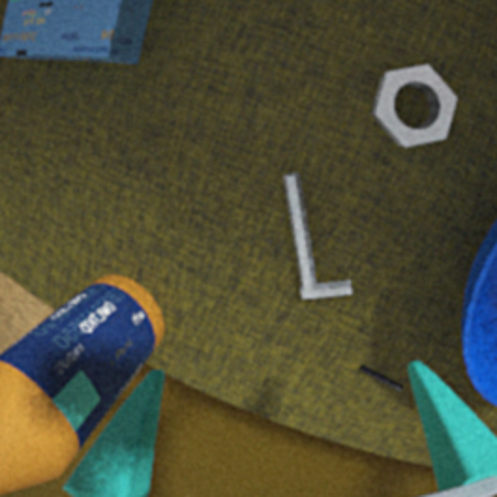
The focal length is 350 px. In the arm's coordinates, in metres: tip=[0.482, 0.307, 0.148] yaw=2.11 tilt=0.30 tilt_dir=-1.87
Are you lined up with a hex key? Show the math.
Hex key: pixel (304, 244)
Where the gripper would land: (308, 273)
Gap right in the image ≈ -0.004 m
Gap up in the image ≈ 0.017 m
Image right, in the arm's axes = (cos(yaw), sin(yaw)) = (cos(2.11), sin(2.11)) = (-0.513, 0.858)
Image up, in the arm's axes = (-sin(yaw), cos(yaw)) = (-0.858, -0.513)
Move = gap right · image right + gap up · image up = -0.004 · (-0.513, 0.858) + 0.017 · (-0.858, -0.513) = (-0.013, -0.012) m
Goal = tip + move = (0.482, 0.307) + (-0.013, -0.012) = (0.469, 0.295) m
Length of the move = √((-0.013)² + (-0.012)²) = 0.018 m
Lined up (within 0.02 m)? 0.018 < 0.02, so yes
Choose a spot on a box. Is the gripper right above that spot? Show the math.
Box: pixel (81, 6)
Where the gripper would land: (308, 273)
Gap right in the image ≈ -0.130 m
Gap up in the image ≈ 0.163 m
Image right, in the arm's axes = (cos(yaw), sin(yaw)) = (cos(2.11), sin(2.11)) = (-0.513, 0.858)
Image up, in the arm's axes = (-sin(yaw), cos(yaw)) = (-0.858, -0.513)
Move = gap right · image right + gap up · image up = -0.130 · (-0.513, 0.858) + 0.163 · (-0.858, -0.513) = (-0.073, -0.195) m
Goal = tip + move = (0.482, 0.307) + (-0.073, -0.195) = (0.409, 0.112) m
Length of the move = √((-0.073)² + (-0.195)²) = 0.208 m
Lined up (within 0.02 m)? 0.208 ≥ 0.02, so no
